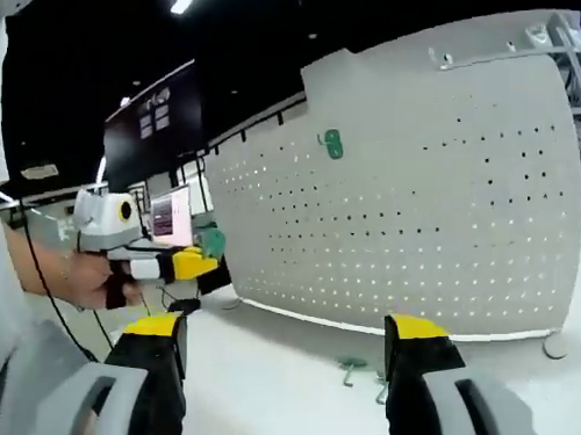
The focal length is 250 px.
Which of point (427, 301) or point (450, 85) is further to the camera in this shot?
point (427, 301)

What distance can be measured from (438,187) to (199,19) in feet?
8.997

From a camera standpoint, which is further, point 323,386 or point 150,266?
point 323,386

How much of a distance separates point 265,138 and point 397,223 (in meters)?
0.274

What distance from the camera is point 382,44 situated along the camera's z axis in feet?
7.269

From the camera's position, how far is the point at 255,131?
4347 millimetres

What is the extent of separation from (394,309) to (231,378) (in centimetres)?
27.4

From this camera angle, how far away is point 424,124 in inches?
10.04

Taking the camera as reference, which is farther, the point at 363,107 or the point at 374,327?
the point at 374,327

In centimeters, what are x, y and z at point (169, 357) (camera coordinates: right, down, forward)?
(-4.2, 5.1, 6.9)

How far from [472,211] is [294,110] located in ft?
12.572

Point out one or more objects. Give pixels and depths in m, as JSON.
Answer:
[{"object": "white perforated mounting plate", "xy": [418, 219], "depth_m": 0.290}, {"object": "monitor", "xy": [171, 216], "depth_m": 0.899}]

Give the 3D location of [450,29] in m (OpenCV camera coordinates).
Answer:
(1.763, -1.974, 1.623)

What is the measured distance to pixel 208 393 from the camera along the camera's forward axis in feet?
0.923

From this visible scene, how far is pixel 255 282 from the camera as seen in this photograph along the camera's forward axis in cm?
55.8

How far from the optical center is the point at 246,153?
475 mm

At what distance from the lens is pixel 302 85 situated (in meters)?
3.331

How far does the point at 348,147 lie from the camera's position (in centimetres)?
33.4
